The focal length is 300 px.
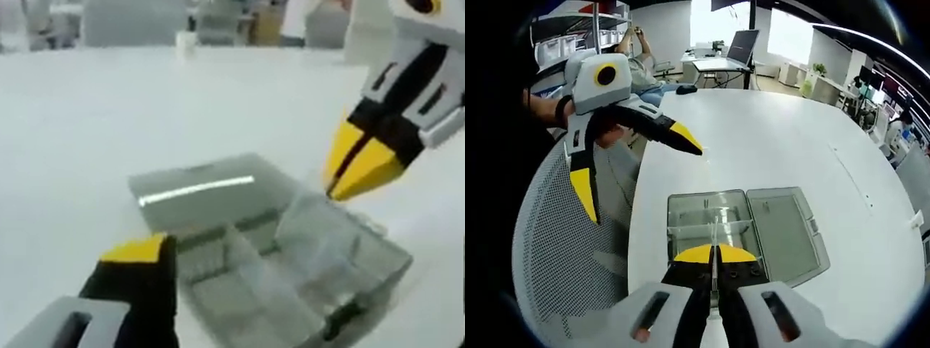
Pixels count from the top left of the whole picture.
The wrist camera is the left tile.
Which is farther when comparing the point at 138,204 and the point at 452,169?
the point at 452,169

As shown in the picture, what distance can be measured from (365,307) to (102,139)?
1.350ft

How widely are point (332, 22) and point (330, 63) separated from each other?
502mm

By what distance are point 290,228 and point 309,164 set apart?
17.1 cm

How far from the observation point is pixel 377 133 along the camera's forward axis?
0.567 feet

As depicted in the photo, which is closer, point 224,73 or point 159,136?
point 159,136

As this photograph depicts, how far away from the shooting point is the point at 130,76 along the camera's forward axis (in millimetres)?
721

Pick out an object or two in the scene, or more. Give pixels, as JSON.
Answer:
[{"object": "box", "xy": [273, 268]}]

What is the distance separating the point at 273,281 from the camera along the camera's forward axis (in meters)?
0.203

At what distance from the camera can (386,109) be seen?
0.589 ft

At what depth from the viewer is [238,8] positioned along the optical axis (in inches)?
109.52

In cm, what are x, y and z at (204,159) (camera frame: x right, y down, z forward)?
(-3.9, -1.9, 42.9)

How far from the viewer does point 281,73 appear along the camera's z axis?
2.914ft

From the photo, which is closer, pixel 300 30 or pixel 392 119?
pixel 392 119

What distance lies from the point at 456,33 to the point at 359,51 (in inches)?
45.22

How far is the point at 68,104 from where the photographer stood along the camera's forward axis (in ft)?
1.763

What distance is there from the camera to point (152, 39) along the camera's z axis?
3.997 feet

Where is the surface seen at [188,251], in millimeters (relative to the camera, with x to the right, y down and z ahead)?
(-38, 63, 244)
